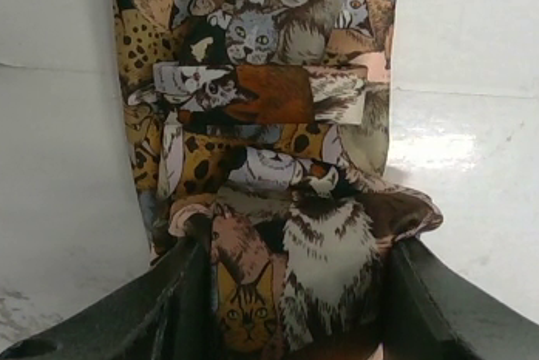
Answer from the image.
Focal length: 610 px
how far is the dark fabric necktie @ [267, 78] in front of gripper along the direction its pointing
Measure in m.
About 0.016 m along the axis.
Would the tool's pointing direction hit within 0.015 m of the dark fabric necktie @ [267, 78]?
no
